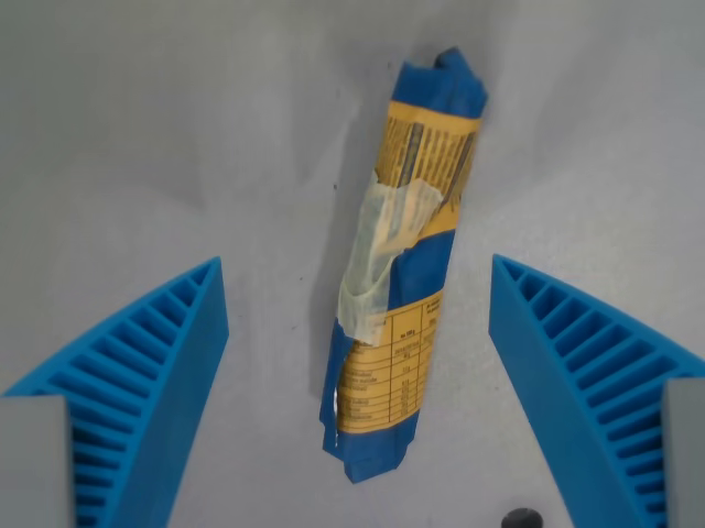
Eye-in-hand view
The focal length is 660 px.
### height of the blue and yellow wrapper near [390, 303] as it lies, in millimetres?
Roughly 36 mm

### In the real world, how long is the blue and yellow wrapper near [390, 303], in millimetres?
Roughly 154 mm

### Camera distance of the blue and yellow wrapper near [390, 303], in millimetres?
Roughly 221 mm

